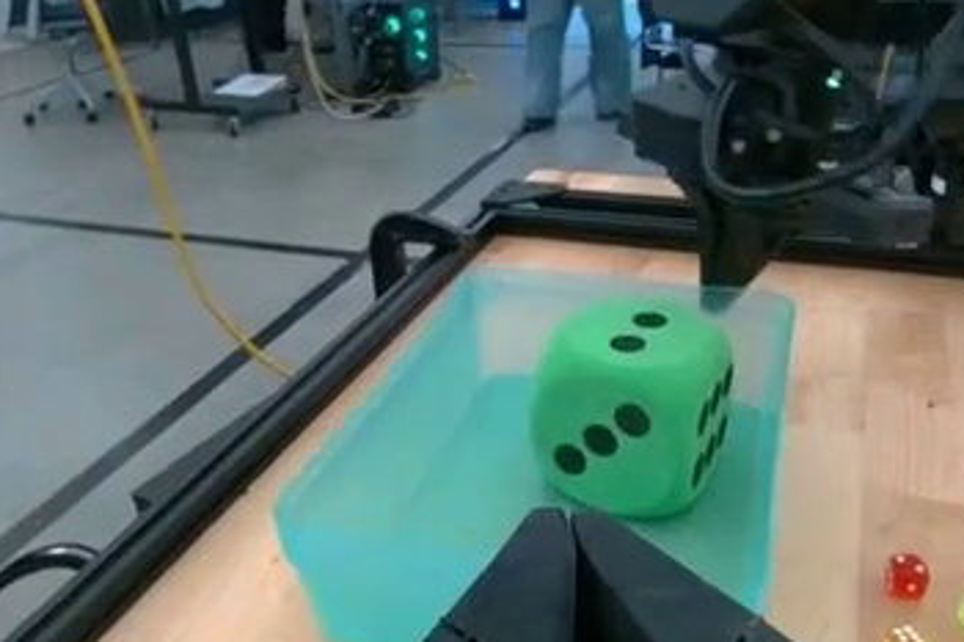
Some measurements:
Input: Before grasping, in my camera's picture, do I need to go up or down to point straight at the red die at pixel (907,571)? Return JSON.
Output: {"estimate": "down"}
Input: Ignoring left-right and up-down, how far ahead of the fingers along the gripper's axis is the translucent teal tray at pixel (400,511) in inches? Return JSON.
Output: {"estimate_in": 11.4}
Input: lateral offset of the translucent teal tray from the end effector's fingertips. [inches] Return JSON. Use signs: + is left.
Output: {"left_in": 2.0}
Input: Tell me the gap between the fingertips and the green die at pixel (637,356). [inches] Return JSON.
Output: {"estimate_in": 11.5}
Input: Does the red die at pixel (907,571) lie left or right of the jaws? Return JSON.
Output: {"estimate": "right"}
